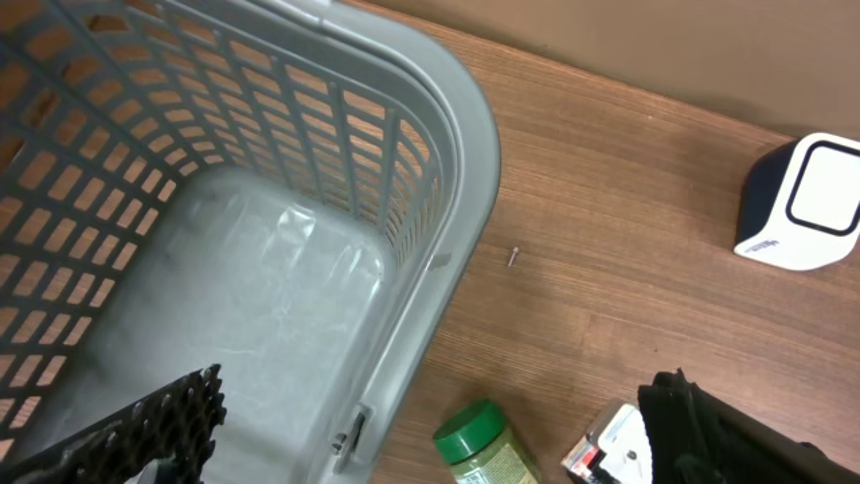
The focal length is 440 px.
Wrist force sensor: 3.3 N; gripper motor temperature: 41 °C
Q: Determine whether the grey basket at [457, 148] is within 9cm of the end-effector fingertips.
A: nope
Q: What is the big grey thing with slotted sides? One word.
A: Basket
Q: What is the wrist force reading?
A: 3.3 N
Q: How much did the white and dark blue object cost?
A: Can't tell from the photo.
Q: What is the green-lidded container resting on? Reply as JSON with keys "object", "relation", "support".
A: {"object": "green-lidded container", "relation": "on", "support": "wooden surface"}
